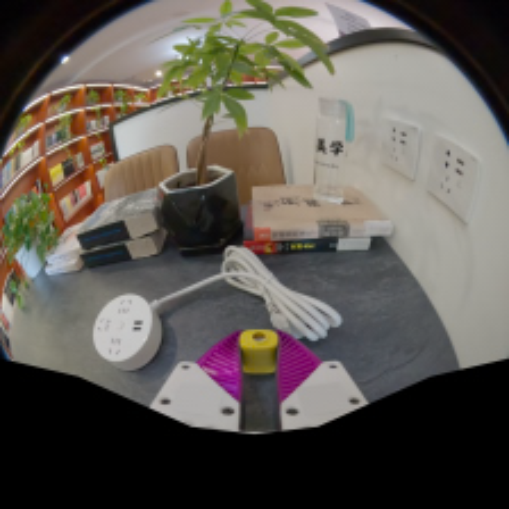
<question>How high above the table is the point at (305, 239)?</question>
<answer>about 2.8cm</answer>
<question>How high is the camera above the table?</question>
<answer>about 20.0cm</answer>
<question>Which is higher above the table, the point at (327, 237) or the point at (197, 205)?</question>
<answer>the point at (197, 205)</answer>
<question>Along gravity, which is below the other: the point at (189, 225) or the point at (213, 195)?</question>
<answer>the point at (189, 225)</answer>
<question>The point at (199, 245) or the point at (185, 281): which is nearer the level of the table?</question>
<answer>the point at (185, 281)</answer>
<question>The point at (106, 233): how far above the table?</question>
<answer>about 6.9cm</answer>
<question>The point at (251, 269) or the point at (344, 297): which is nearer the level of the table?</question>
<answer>the point at (344, 297)</answer>
